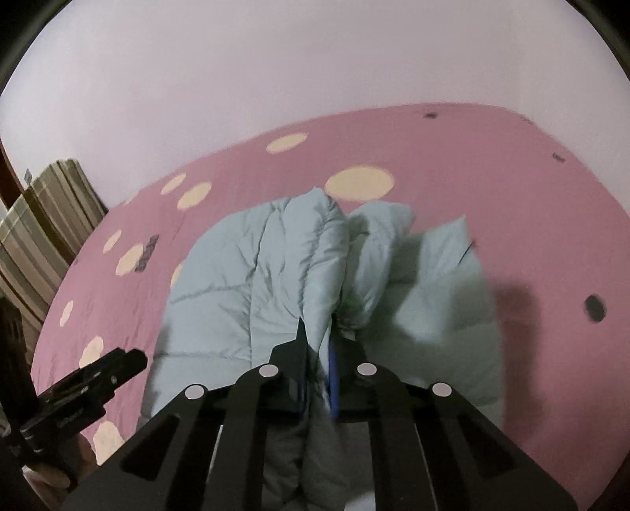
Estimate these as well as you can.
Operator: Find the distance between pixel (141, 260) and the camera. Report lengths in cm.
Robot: 41.0 cm
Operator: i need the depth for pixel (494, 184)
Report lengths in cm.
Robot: 27.2 cm
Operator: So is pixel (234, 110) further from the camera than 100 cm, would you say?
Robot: No
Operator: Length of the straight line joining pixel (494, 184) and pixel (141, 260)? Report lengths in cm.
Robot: 65.2 cm
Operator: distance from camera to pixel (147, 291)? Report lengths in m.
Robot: 0.342 m
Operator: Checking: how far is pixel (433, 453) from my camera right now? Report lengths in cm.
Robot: 4.5 cm
